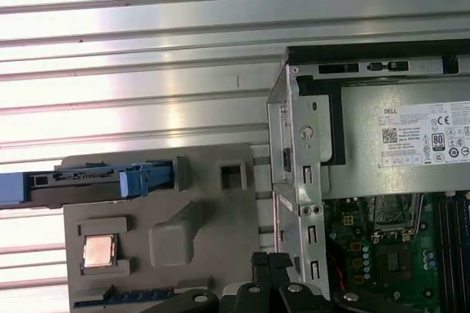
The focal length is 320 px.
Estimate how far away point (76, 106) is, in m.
0.376
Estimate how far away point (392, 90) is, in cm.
22.2
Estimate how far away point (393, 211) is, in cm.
35.8
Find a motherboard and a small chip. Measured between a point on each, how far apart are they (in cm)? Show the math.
Motherboard: at (410, 249), depth ≈ 35.7 cm
Small chip: at (100, 247), depth ≈ 35.3 cm
Difference across the image ≈ 34.3 cm
Depth difference = 35.7 − 35.3 = 0.4 cm
Total distance = √(difference across the image² + depth difference²) = √(34.3² + 0.4²) = 34.3 cm
